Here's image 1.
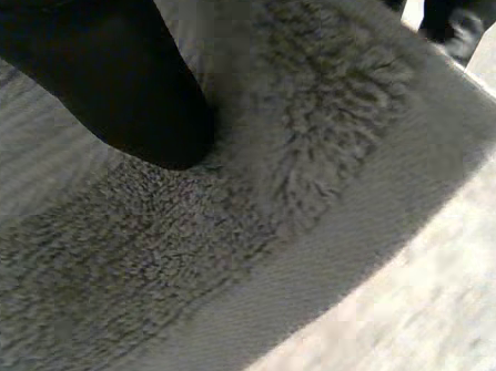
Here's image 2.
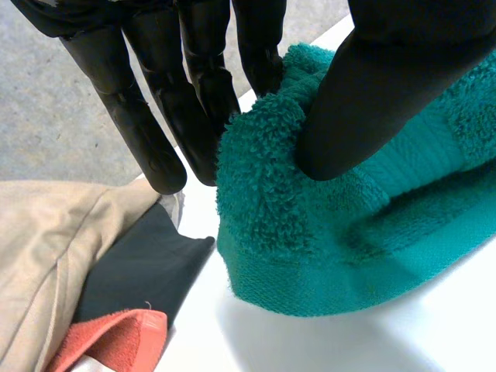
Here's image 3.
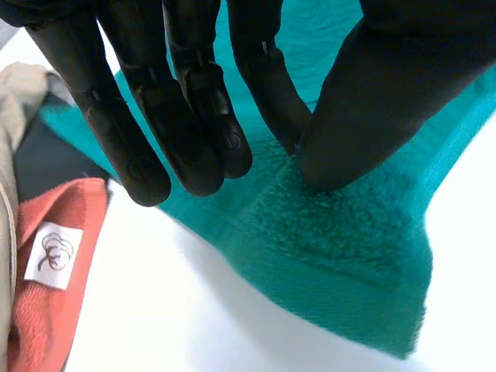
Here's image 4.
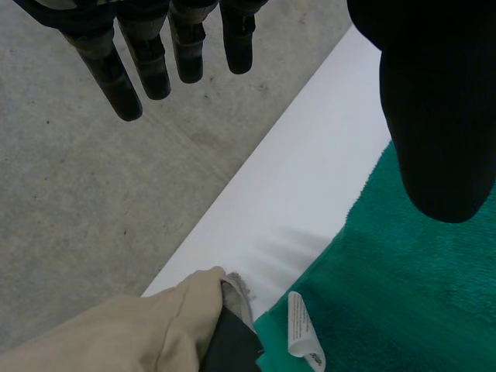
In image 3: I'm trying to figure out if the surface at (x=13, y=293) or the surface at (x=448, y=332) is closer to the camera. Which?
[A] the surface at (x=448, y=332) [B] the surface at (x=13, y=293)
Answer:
A
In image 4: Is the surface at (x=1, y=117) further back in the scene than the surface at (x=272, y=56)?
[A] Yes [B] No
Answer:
B
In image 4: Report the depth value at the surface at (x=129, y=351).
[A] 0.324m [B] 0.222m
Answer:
B
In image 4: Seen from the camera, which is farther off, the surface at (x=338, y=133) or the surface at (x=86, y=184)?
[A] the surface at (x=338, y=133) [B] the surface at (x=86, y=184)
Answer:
B
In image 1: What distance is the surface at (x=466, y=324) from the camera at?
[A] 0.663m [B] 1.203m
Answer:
A
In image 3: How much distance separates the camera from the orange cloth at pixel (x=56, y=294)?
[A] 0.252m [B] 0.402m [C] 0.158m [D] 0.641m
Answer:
A
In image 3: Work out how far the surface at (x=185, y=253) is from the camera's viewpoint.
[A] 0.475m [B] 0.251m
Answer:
B
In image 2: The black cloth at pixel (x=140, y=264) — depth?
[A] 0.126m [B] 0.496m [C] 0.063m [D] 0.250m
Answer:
D
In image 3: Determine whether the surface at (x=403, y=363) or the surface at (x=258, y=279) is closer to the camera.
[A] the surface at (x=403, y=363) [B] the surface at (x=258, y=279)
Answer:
A
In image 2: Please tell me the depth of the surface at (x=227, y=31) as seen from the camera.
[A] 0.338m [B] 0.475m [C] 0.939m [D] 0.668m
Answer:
D
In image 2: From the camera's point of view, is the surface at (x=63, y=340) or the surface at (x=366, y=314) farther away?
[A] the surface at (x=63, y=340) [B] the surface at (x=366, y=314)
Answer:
A
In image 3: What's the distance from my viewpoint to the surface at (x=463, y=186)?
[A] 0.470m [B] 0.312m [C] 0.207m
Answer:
C
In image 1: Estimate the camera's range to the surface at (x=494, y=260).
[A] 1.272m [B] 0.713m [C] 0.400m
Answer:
B
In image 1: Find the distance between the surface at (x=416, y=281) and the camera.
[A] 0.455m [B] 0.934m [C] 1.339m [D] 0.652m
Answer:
D
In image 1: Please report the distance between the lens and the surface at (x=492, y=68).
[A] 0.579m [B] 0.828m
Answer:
B
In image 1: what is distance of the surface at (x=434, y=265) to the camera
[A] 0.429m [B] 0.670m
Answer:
B
